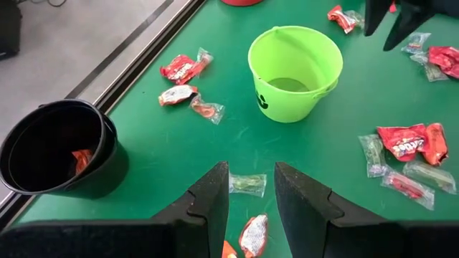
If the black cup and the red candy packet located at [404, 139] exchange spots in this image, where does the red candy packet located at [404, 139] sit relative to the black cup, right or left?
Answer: Left
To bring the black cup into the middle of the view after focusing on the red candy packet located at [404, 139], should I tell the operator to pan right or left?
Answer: Left
